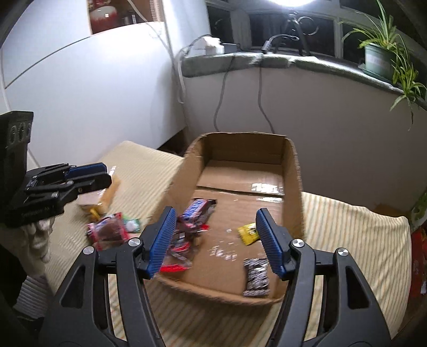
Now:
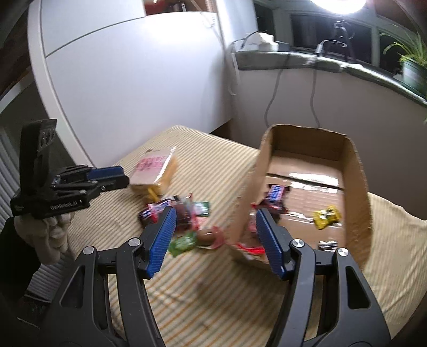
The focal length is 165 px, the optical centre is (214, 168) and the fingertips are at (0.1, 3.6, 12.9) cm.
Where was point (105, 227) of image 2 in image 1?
[64, 245]
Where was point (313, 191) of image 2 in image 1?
[246, 202]
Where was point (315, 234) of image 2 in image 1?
[242, 250]
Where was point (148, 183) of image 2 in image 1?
[91, 204]
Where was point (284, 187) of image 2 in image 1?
[207, 201]
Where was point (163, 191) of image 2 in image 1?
[105, 210]
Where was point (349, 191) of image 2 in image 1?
[288, 198]
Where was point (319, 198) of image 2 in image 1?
[252, 209]
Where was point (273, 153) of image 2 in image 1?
[206, 164]
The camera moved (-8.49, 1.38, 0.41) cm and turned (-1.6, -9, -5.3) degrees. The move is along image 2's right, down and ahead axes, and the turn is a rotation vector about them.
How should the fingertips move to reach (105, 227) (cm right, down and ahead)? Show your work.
In image 1: (64, 245)
Lens distortion: too large to triangulate
Depth ≈ 25.6 cm
Right of the camera ≈ -21.3 cm
Down from the camera ≈ 11.5 cm
From the fingertips = (right, down, depth) − fingertips = (-21.3, 11.5, 25.6) − (0.1, 3.6, 12.9) = (-21.4, 7.9, 12.7) cm
Is that point where the fingertips would close? no
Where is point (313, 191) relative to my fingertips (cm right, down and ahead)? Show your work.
In image 1: (246, 202)
Lens distortion: too large to triangulate
Depth ≈ 24.3 cm
Right of the camera ≈ 17.0 cm
Down from the camera ≈ 3.9 cm
From the fingertips = (right, down, depth) − fingertips = (17.0, 3.9, 24.3) − (0.1, 3.6, 12.9) = (16.9, 0.3, 11.4) cm
Is that point where the fingertips would close? no
